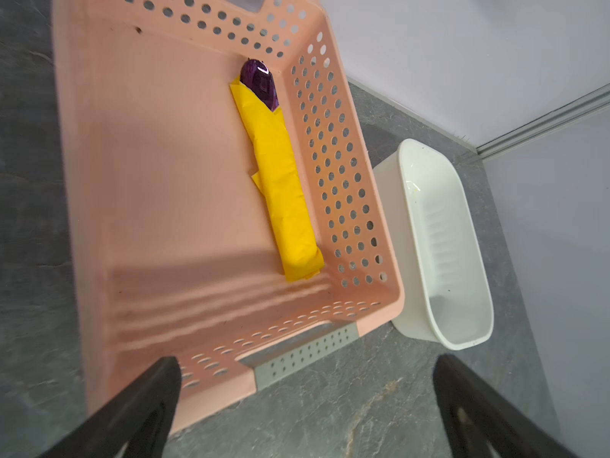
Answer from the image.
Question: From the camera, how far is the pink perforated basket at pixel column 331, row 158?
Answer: 270 millimetres

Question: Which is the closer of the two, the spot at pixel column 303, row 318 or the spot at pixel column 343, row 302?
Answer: the spot at pixel column 303, row 318

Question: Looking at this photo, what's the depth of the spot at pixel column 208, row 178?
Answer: 229 millimetres

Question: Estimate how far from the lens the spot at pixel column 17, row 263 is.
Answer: 146 millimetres

